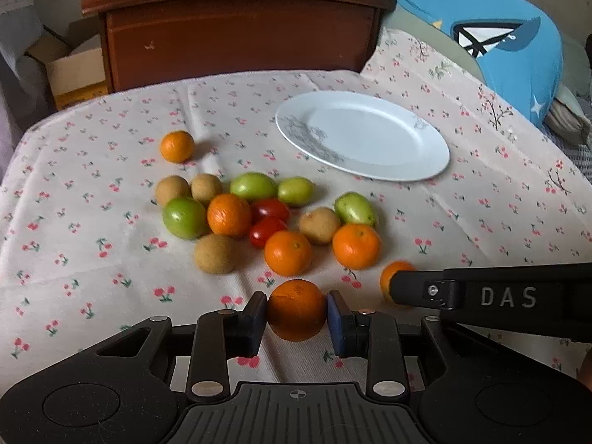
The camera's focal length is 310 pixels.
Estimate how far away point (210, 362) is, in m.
0.07
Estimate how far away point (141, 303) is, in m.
0.17
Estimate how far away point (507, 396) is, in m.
0.05
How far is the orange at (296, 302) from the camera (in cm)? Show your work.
Actual span ≈ 3.0 cm
Endpoints: (296, 279), (296, 341)
Apparent span = 341 − 279 = 62 px
Distance from the camera = focal length × actual span ÷ apparent span = 310 × 3.0 ÷ 62 = 15.0 cm
